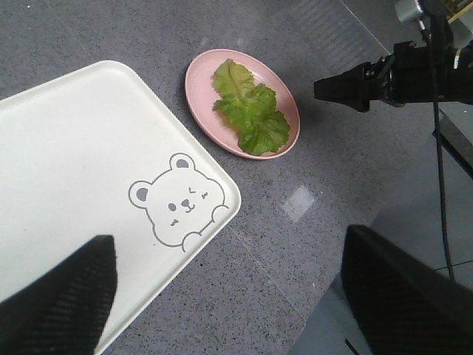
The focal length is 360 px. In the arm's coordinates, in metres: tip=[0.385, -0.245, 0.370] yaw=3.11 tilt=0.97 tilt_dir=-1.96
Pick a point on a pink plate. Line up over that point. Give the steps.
Pink plate: at (201, 94)
Spot straight below the gripper: (79, 329)
Offset right in the image ≈ 0.112 m
Offset up in the image ≈ 0.321 m
Image right, in the arm's axes = (cos(yaw), sin(yaw)) = (cos(3.11), sin(3.11)) = (-1.000, 0.032)
Image up, in the arm's axes = (-sin(yaw), cos(yaw)) = (-0.032, -1.000)
Move = offset right · image right + offset up · image up = 0.112 · (-1.000, 0.032) + 0.321 · (-0.032, -1.000) = (-0.122, -0.317) m
Goal = tip + move = (0.385, -0.245) + (-0.122, -0.317) = (0.263, -0.562) m
Distance to move = √((-0.122)² + (-0.317)²) = 0.340 m
Lined up before the move (within 0.02 m)? 0.340 ≥ 0.02, so no
